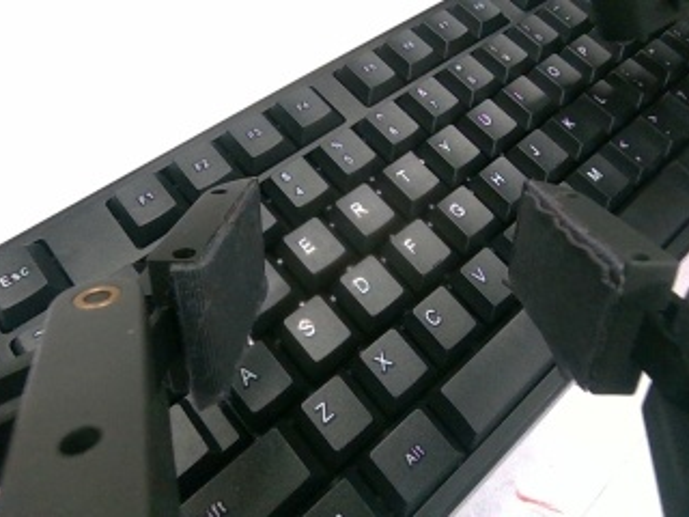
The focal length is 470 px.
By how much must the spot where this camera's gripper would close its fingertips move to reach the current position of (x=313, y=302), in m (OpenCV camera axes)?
(-0.016, 0.016, 0.016)

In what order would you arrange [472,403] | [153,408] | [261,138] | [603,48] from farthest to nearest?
[603,48]
[261,138]
[472,403]
[153,408]

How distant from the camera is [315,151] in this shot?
5.73 inches

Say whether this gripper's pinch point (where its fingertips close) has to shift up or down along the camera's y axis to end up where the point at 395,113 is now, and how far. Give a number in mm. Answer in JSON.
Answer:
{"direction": "up", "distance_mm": 43}

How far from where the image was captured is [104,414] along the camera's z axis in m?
0.05

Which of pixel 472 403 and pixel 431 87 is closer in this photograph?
pixel 472 403

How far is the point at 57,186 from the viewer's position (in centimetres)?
15.6

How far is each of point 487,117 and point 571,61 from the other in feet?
0.16

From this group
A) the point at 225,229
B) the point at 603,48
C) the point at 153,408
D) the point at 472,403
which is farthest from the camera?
the point at 603,48

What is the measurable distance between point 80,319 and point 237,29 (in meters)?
0.16

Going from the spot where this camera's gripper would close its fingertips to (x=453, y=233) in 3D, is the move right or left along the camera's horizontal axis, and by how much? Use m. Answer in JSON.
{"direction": "right", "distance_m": 0.024}

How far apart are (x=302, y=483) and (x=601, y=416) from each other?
90mm

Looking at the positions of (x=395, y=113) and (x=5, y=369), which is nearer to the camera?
(x=5, y=369)

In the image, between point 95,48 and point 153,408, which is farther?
point 95,48

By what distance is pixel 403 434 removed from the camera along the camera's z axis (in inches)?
4.42

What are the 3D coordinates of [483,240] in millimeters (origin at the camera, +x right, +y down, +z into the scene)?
(42, -5, 139)

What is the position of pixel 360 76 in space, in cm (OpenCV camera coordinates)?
(0.6, -6.1, 15.7)

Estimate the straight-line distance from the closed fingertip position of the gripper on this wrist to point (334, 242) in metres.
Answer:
0.03

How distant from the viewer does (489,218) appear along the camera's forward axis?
0.452 ft

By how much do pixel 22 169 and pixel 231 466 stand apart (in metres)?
0.12

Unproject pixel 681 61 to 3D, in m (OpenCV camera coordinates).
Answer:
(0.129, -0.076, 0.174)

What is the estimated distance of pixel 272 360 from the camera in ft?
0.38

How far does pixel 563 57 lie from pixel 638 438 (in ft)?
0.44

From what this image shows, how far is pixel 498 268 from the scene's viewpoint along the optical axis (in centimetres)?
13.2

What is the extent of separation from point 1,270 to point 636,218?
182mm

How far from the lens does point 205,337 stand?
0.245 feet

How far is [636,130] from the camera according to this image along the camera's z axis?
0.16m
